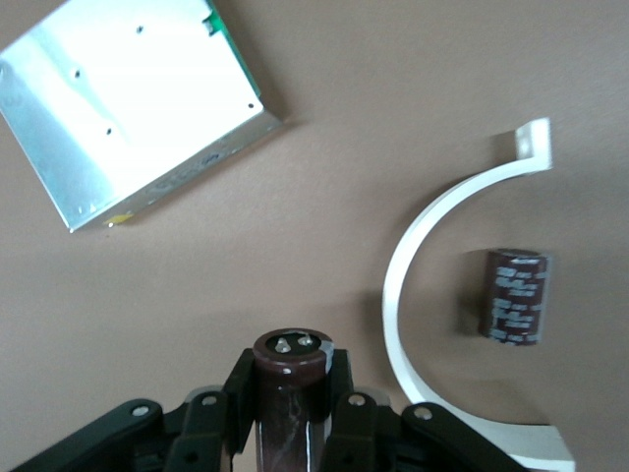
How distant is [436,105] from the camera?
20.9 cm

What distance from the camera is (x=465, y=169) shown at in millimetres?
212

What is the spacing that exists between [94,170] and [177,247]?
2.58 inches

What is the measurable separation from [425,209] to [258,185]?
0.322ft

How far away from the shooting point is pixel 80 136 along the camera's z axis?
0.661ft

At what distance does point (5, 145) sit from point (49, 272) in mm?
89

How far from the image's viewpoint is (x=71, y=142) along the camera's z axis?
203 mm

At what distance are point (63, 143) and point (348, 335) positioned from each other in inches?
7.64

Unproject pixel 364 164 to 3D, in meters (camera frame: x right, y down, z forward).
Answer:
(0.027, -0.043, 0.219)

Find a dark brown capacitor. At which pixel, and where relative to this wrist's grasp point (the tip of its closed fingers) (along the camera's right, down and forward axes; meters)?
(291, 379), offset (0.001, -0.015, -0.034)

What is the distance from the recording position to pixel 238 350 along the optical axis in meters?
0.247

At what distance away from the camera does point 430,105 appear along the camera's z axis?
21.0 cm

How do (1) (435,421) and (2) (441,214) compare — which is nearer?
(1) (435,421)

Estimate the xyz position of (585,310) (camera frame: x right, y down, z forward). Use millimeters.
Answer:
(151, 39, 213)

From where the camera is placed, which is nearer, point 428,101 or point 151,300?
point 428,101

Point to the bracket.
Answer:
(402, 258)

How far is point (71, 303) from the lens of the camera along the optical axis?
0.854ft

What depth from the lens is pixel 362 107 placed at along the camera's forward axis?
21.5 centimetres
